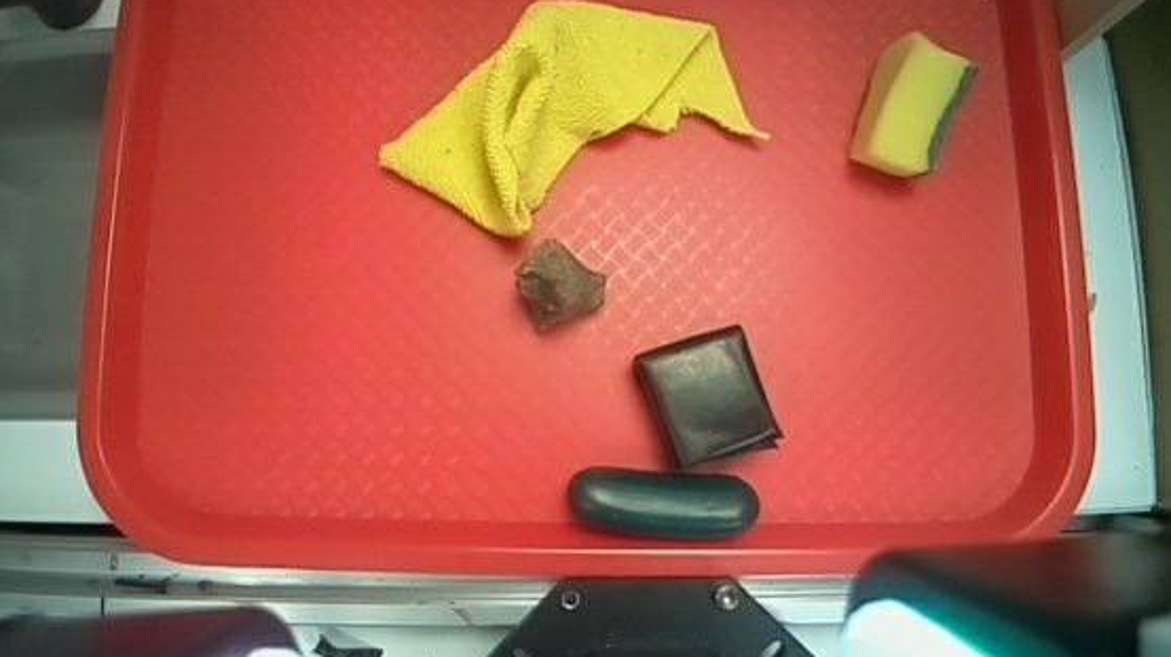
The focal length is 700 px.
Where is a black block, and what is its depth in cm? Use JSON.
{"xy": [704, 398], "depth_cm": 27.7}
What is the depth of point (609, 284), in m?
0.297
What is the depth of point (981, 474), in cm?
29.4
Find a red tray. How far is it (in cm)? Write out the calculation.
Pixel: (222, 489)
Edge pixels: (96, 219), (1076, 219)
Apparent size = 1076 − 96 = 980 px
Actual size ≈ 41.7 cm
Depth = focal length × actual size / apparent size = 700 × 41.7 / 980 = 29.8 cm
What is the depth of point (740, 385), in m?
0.278
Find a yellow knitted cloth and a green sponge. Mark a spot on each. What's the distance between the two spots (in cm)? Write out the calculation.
Yellow knitted cloth: at (550, 110), depth ≈ 29.4 cm
Green sponge: at (916, 104), depth ≈ 28.4 cm
Gap in the image plane ≈ 15.3 cm
Depth gap = 29.4 − 28.4 = 1.0 cm
Straight-line distance = √(gap in the image plane² + depth gap²) = √(15.3² + 1.0²) = 15.3 cm
